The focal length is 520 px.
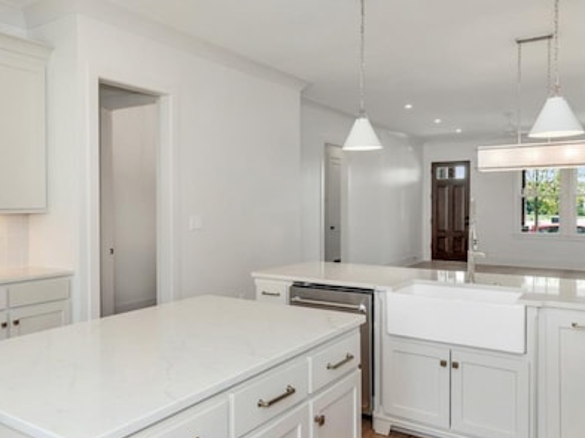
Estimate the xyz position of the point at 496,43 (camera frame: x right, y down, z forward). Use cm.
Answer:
(178, -153, 474)

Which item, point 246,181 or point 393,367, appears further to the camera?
point 246,181

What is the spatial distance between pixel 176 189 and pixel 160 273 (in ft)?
2.23

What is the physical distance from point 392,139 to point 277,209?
5120 mm

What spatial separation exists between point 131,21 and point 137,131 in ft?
5.44

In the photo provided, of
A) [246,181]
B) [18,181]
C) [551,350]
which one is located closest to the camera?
[551,350]

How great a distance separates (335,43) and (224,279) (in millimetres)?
2286

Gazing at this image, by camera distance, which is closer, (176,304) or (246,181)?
(176,304)

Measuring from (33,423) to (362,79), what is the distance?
17.1 ft

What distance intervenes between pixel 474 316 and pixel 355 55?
3.03m

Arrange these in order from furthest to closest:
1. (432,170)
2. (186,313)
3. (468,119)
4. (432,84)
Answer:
(432,170)
(468,119)
(432,84)
(186,313)

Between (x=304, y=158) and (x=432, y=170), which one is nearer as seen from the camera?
(x=304, y=158)

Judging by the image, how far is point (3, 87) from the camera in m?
3.34

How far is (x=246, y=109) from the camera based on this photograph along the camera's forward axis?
16.4 ft

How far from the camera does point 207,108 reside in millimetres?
4514

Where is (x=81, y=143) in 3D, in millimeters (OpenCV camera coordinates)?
(-1433, -509, 3466)

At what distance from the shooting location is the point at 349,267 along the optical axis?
3.78 meters

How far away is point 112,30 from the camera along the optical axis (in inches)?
144

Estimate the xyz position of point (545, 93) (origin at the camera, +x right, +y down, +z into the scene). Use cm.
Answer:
(314, -157, 679)

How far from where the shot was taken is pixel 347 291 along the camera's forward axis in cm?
316

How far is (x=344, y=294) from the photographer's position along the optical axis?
314 cm

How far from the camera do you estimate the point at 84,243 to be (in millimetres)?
3502

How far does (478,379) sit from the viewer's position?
9.13 ft
